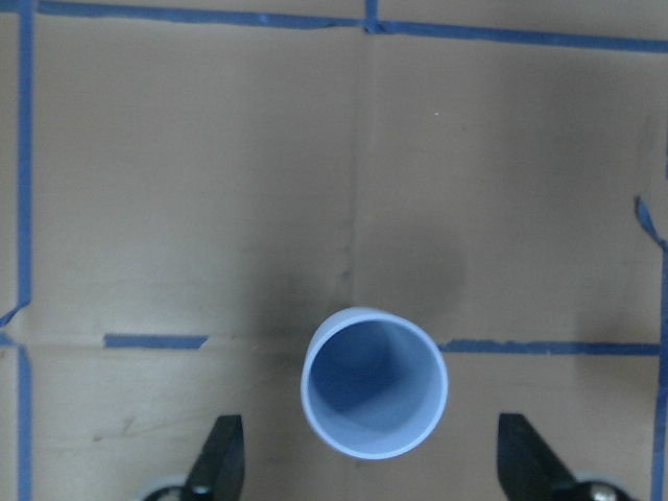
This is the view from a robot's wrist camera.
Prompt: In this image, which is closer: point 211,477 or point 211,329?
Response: point 211,477

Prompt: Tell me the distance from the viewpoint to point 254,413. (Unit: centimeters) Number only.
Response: 36.1

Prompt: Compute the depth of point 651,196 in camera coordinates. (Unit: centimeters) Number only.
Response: 37.8

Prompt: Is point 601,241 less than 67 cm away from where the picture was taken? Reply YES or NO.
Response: YES.

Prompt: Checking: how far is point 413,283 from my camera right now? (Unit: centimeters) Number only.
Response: 36.7

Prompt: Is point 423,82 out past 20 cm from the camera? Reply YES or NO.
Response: YES.

